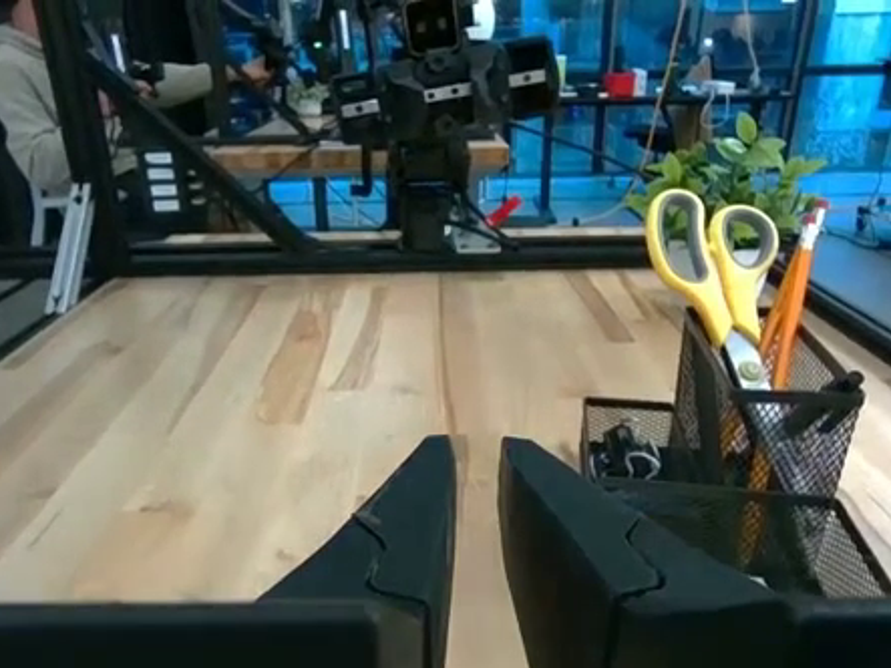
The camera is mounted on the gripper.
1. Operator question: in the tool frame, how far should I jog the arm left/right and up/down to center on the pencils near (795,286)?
Right by 17.6 centimetres and down by 2.5 centimetres.
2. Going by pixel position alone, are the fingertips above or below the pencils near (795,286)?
Below.
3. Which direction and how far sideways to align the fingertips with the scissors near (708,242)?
Right by 14.2 centimetres.
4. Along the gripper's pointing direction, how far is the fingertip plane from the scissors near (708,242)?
25.7 centimetres.
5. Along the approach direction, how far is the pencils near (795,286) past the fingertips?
22.6 centimetres.
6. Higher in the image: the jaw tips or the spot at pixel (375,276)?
The spot at pixel (375,276).
